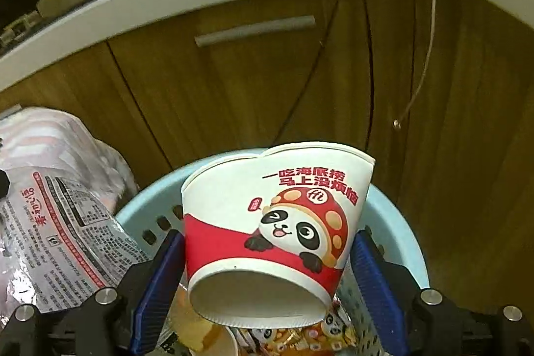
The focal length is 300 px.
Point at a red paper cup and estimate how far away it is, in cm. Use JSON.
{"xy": [269, 221], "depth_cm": 9.9}
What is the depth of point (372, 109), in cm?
40.6
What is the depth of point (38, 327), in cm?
5.5
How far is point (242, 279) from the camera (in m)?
0.10
